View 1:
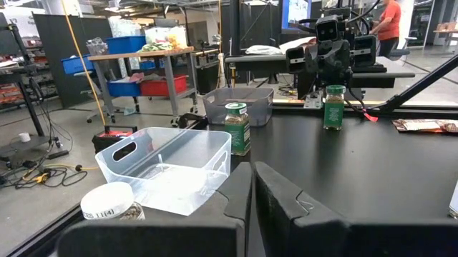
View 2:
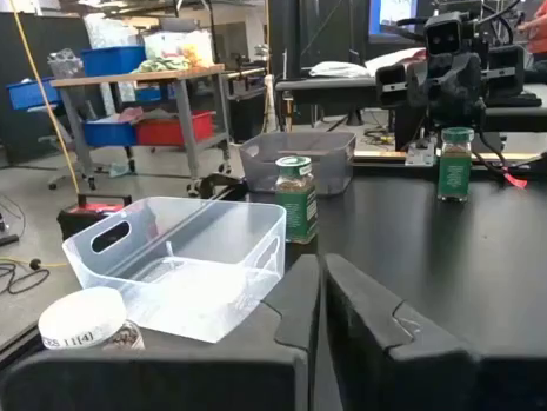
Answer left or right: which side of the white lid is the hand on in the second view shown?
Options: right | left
right

